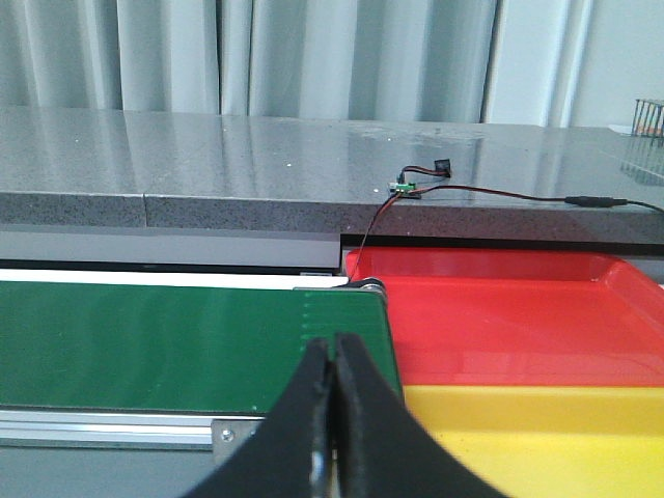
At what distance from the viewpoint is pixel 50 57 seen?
3.916 feet

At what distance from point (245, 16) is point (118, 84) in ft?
1.15

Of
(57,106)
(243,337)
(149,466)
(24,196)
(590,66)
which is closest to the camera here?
(149,466)

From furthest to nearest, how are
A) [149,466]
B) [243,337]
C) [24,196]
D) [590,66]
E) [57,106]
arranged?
[57,106] > [590,66] > [24,196] > [243,337] > [149,466]

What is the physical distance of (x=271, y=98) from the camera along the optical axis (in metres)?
1.24

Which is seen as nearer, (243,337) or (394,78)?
(243,337)

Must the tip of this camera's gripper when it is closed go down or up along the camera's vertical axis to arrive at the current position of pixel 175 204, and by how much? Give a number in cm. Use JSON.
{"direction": "up", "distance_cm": 6.7}

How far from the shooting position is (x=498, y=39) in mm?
1141

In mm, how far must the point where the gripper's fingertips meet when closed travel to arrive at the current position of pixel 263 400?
196

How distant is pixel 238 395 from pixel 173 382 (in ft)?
0.14

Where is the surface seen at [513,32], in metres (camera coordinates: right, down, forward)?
(0.403, -0.447, 1.128)

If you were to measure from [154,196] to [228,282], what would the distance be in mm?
125

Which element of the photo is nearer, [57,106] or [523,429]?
[523,429]

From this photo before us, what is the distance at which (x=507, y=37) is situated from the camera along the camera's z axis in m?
1.13

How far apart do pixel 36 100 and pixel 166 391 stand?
1169 mm

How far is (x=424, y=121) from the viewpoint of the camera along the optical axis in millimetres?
1174

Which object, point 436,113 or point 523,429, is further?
point 436,113

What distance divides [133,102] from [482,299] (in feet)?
3.25

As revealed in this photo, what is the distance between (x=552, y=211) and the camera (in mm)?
570

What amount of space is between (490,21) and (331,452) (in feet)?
4.01

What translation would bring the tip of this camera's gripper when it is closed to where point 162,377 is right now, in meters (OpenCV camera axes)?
(-0.106, 0.054, 0.200)

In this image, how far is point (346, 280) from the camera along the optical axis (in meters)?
0.60

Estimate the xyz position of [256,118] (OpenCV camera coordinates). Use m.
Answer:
(-0.159, -0.259, 1.124)

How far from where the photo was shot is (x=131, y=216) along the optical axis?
1.882 ft

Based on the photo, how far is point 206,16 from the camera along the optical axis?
1.15 meters

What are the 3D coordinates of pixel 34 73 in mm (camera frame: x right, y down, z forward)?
(-683, -380, 1196)

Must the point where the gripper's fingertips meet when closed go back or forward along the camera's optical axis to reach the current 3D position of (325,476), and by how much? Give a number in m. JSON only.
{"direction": "back", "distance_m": 0.050}
